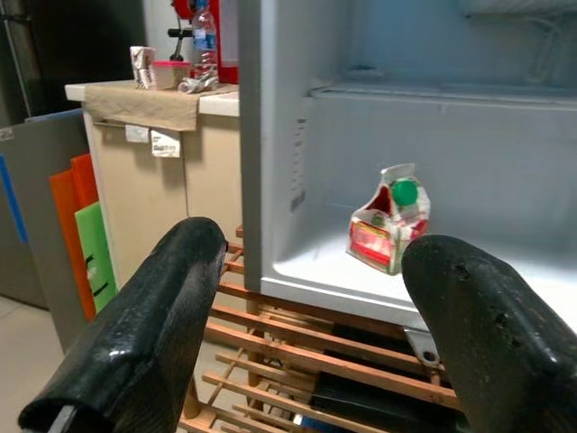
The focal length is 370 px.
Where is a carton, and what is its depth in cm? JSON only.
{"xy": [389, 231], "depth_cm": 40.5}
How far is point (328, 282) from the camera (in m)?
0.402
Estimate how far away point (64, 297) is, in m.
1.042
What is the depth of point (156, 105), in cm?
85.8
